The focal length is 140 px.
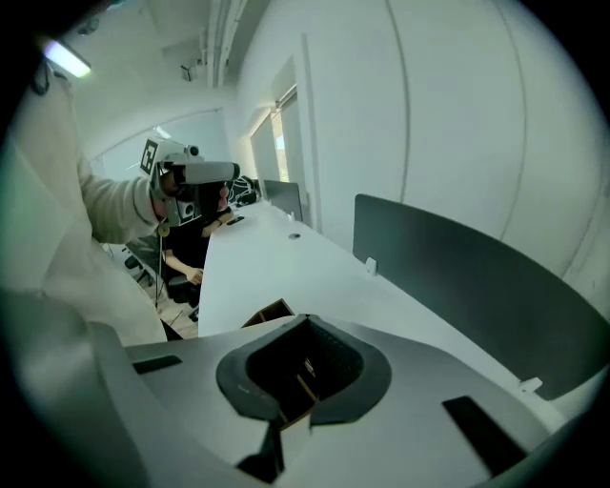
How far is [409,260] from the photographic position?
0.329m

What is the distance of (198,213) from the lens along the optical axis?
242 mm

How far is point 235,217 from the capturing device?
1.201m

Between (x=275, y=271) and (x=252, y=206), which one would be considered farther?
(x=252, y=206)

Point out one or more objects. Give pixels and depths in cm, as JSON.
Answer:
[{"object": "box", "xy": [270, 313], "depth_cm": 27.5}]

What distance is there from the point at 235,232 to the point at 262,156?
5.053ft

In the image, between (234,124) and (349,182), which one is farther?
(234,124)

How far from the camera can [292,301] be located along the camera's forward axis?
416 millimetres

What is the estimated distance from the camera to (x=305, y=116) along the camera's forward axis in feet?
1.940

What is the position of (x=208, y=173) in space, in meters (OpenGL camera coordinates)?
(-0.140, 0.100, -0.171)

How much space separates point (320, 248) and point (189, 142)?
2.932m

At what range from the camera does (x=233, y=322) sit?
36.4 centimetres

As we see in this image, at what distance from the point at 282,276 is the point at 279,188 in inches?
29.52

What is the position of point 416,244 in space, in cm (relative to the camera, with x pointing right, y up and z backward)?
(26.7, -0.1, -29.7)

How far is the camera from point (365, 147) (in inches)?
16.99

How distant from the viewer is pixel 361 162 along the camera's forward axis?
0.474 m

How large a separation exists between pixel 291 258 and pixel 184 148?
0.505 metres

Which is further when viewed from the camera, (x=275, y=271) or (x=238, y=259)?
(x=238, y=259)
